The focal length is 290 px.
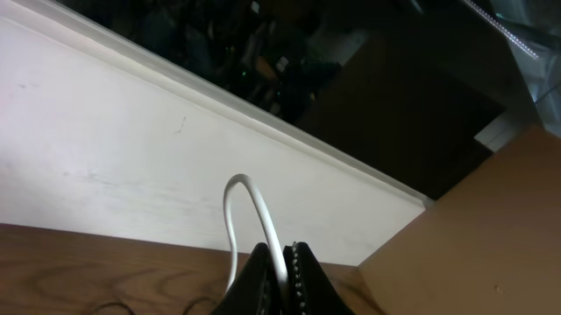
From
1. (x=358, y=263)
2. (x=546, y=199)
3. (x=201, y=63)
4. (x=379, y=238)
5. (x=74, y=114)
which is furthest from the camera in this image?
(x=358, y=263)

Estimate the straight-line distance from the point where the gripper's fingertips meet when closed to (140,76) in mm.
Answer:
401

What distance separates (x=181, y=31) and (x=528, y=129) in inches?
38.93

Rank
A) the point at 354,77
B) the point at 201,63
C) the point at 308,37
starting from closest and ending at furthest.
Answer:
1. the point at 201,63
2. the point at 308,37
3. the point at 354,77

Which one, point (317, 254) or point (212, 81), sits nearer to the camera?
point (212, 81)

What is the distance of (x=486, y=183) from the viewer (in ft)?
2.91

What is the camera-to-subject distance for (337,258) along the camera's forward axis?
1.02m

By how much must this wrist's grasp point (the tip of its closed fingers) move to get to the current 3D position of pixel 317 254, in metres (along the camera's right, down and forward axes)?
(0.118, 0.288, 0.854)

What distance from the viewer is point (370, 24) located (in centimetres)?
59.5

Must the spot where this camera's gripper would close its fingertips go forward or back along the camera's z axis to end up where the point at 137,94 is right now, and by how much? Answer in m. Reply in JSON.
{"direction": "forward", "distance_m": 0.323}

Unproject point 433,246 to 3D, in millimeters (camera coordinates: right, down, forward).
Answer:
(505, 297, 947)

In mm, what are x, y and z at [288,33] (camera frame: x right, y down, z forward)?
(12, -242, 552)

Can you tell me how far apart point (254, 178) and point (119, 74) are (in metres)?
0.32

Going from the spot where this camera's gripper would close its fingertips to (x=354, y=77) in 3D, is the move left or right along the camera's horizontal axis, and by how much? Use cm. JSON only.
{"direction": "right", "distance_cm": 16.9}

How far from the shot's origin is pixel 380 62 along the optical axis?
662 millimetres

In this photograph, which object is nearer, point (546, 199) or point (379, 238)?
point (546, 199)

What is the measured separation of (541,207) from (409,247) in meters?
0.39

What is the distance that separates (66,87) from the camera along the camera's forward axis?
1.251 feet

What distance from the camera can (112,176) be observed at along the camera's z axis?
0.49m

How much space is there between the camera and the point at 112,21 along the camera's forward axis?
0.44 metres

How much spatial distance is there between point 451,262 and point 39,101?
1.08 metres

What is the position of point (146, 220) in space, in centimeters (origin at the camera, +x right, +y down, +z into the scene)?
(-28.1, 12.9, 58.7)

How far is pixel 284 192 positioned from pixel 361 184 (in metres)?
0.23

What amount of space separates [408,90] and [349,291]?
68.4 cm

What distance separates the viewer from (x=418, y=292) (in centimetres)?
93.8

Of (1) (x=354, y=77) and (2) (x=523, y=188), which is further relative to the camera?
(2) (x=523, y=188)

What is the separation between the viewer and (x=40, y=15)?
0.33 m
